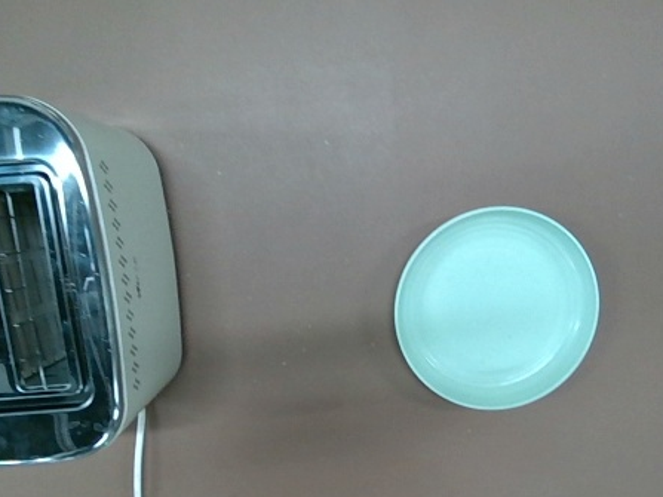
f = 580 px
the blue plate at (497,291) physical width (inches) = 7.9
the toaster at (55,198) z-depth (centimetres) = 36.7
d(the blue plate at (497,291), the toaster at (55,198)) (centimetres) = 39.3
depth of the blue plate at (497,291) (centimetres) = 56.8
